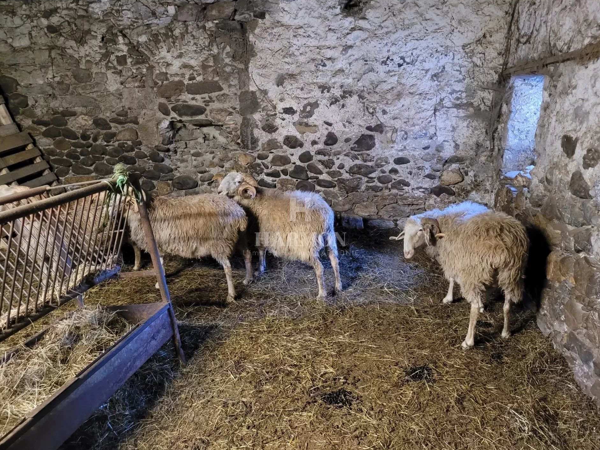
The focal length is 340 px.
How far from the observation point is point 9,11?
16.3 feet

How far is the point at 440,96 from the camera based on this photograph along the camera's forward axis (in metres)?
4.63

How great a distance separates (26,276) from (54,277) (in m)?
2.82

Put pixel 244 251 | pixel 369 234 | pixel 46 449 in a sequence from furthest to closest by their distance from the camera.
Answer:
pixel 369 234 → pixel 244 251 → pixel 46 449

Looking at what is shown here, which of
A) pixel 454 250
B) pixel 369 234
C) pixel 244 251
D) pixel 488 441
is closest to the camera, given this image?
pixel 488 441

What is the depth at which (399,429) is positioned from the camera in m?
2.34

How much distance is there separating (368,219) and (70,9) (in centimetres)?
545

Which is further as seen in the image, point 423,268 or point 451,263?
point 423,268

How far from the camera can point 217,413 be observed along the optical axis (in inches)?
99.2

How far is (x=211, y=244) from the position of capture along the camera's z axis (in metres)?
3.92

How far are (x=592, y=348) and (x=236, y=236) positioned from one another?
3.39 metres

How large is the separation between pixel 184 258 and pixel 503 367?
4238mm

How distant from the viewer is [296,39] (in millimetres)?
4761

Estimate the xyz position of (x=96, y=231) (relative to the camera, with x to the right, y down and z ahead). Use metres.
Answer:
(-1.40, 0.04, 2.31)

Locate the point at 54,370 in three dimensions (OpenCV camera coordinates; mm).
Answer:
(-1610, 954, 2198)

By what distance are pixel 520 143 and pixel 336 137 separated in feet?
8.00

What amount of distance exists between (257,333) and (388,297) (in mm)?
1597

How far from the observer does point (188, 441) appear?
2.31 m

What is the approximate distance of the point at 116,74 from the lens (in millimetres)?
5264

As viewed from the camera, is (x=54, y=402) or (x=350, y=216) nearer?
(x=54, y=402)

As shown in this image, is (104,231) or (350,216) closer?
(104,231)

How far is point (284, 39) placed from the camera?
4789mm

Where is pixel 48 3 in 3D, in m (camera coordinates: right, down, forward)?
(-3.67, -3.24, 4.92)
